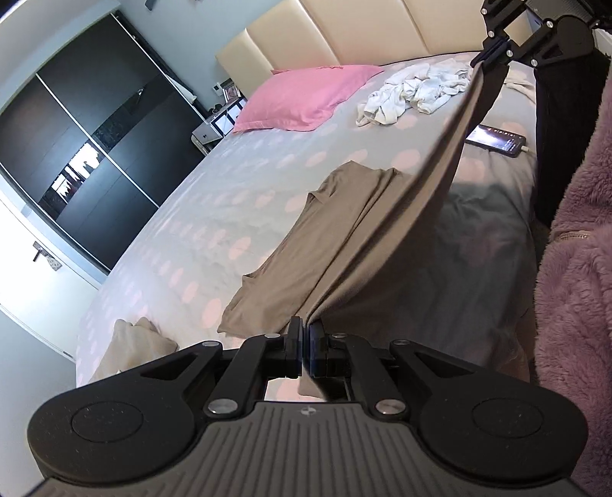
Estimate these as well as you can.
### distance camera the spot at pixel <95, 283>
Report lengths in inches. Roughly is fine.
Depth: 82 inches.

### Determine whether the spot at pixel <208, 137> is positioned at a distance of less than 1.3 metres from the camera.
No

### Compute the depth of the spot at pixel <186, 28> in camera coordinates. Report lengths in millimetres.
It's roughly 1555 millimetres from the lens.

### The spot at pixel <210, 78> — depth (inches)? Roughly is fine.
79 inches.

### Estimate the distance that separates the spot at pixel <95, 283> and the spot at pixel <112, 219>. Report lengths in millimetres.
I'd say 613 millimetres.

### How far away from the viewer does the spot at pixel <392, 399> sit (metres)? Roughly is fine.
0.06 metres or so.

